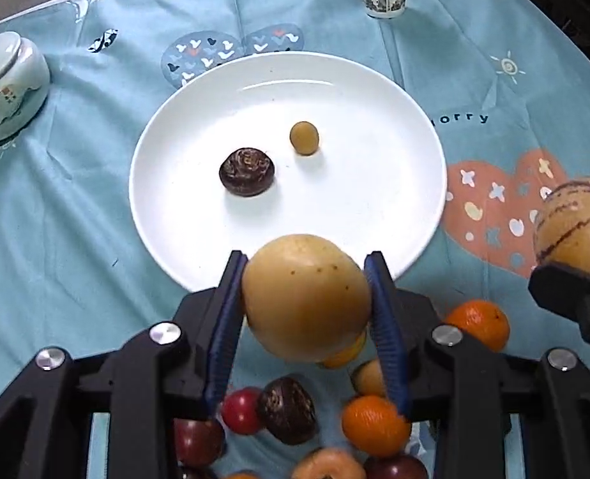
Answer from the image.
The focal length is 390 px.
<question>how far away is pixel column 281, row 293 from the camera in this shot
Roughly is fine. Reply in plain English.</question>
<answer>Pixel column 281, row 293 appears at a camera distance of 10 cm.</answer>
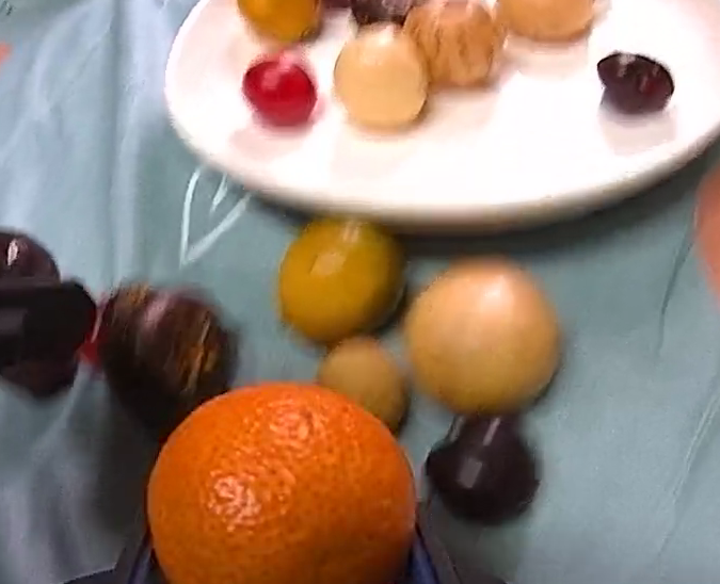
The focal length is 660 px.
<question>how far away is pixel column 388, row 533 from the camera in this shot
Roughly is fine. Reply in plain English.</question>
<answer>Pixel column 388, row 533 appears at a camera distance of 10 cm.</answer>
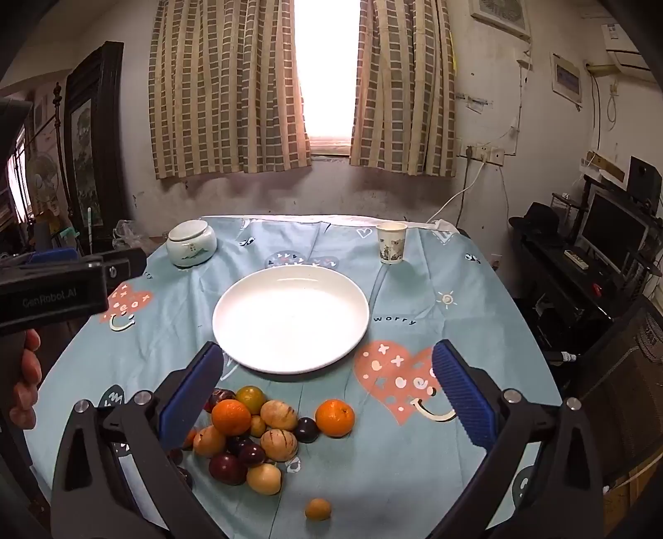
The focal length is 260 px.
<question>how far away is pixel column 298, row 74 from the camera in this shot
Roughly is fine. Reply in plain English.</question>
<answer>Pixel column 298, row 74 appears at a camera distance of 85 cm.</answer>
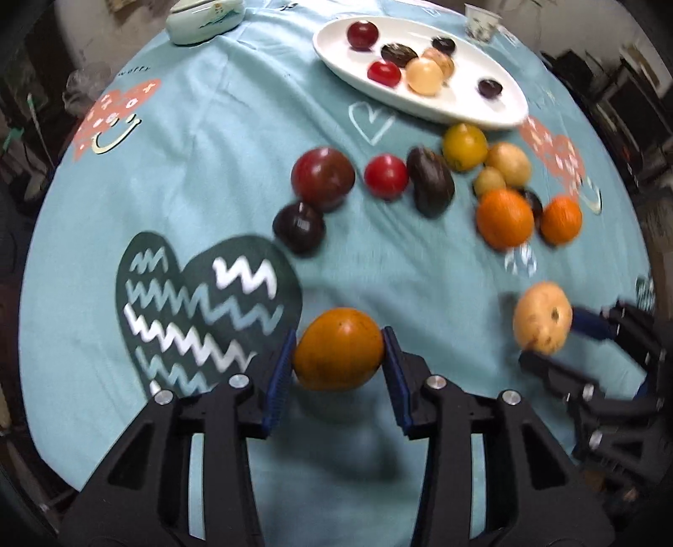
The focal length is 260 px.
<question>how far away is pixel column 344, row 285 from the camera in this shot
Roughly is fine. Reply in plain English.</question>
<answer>Pixel column 344, row 285 appears at a camera distance of 15 cm.</answer>
